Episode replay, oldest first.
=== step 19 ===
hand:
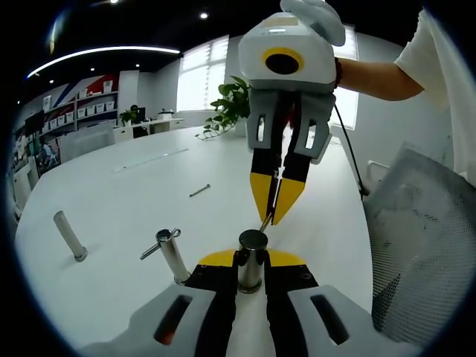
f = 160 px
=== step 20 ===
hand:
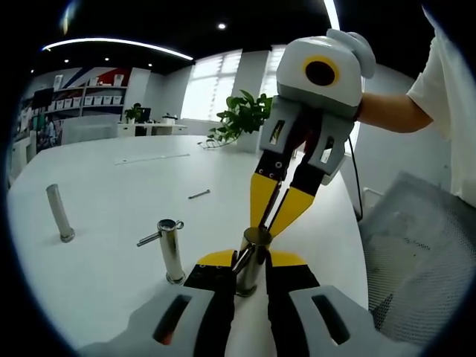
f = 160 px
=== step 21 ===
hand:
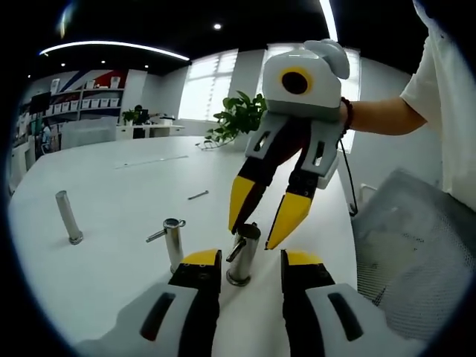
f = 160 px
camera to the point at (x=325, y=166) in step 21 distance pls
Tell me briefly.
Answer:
Depth: 11.8 cm.
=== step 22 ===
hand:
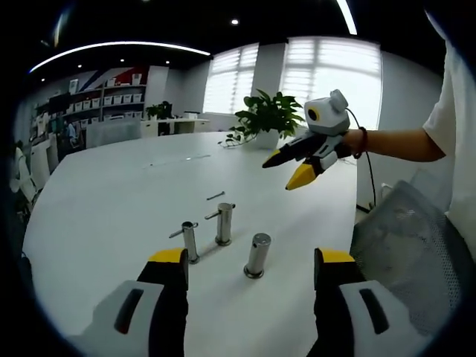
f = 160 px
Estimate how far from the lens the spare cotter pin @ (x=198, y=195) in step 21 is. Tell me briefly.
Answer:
29.3 cm.
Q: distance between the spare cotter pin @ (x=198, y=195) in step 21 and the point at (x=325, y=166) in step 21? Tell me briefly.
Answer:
About 24.1 cm apart.
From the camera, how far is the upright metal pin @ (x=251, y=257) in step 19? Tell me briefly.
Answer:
Close to 10.1 cm.
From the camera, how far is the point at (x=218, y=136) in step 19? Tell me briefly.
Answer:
Approximately 83.8 cm.
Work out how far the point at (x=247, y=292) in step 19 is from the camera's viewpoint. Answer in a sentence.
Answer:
Its depth is about 11.4 cm.
